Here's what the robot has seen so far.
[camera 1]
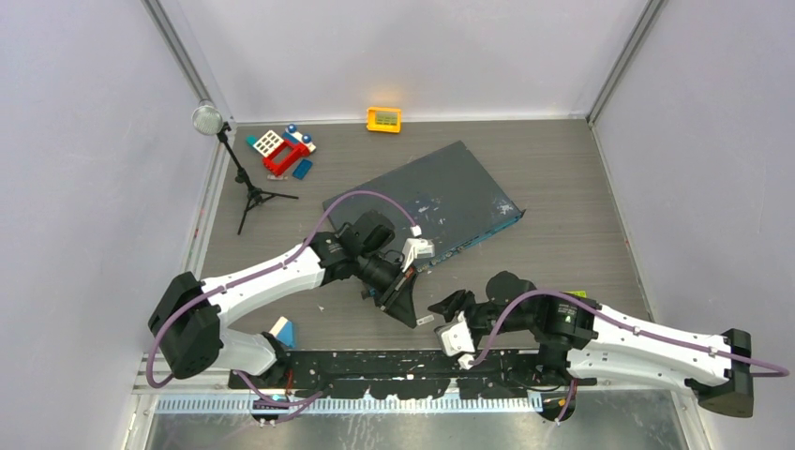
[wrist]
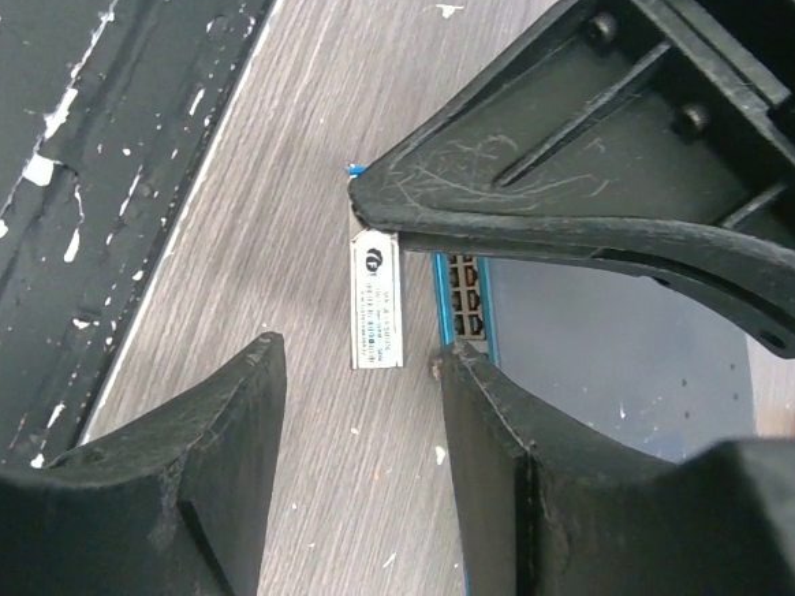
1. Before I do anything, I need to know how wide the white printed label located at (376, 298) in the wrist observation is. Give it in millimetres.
Around 12 mm
